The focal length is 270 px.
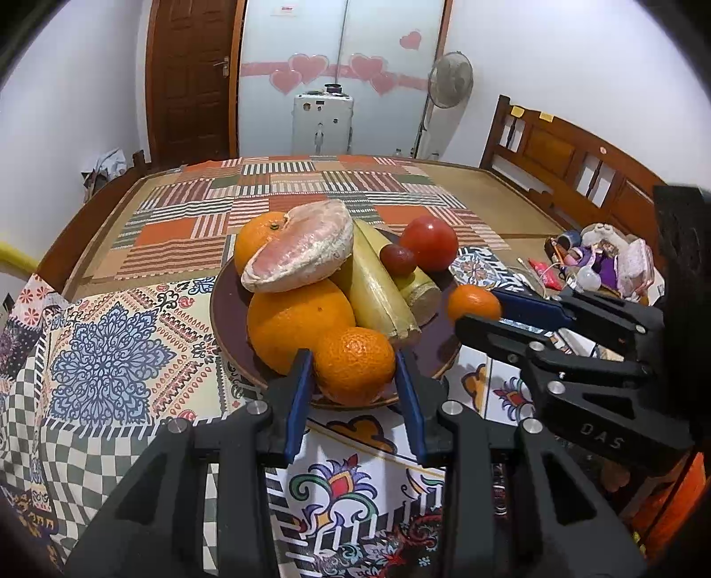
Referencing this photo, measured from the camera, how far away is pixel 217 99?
5.691ft

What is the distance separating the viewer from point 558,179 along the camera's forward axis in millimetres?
995

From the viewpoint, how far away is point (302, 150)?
60.36 inches

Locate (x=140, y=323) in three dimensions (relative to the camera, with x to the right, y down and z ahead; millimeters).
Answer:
(-186, 32, 179)

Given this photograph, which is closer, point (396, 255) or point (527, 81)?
point (396, 255)

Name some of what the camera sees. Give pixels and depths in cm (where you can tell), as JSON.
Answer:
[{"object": "small orange", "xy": [354, 365], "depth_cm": 10.5}, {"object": "dark plate", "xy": [225, 307], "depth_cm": 18.0}, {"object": "red tomato", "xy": [429, 242], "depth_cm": 20.8}, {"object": "small grape", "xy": [397, 257], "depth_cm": 18.6}, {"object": "colorful cloth", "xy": [111, 356]}]

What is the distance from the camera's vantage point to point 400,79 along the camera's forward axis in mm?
1626

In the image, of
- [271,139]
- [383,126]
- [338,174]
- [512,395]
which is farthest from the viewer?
[383,126]

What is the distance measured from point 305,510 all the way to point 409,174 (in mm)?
1191

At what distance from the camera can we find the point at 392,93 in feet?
5.563

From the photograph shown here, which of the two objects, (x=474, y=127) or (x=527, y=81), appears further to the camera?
(x=474, y=127)

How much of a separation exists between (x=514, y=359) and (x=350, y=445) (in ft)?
0.331

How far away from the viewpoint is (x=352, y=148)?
1.932 m

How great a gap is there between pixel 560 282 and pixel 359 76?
72.82 inches

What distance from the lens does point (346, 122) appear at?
4.725 ft

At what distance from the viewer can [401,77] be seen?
161.1 cm

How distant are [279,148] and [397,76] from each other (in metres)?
1.066

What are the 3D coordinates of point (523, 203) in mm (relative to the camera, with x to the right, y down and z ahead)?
(824, -410, 1127)
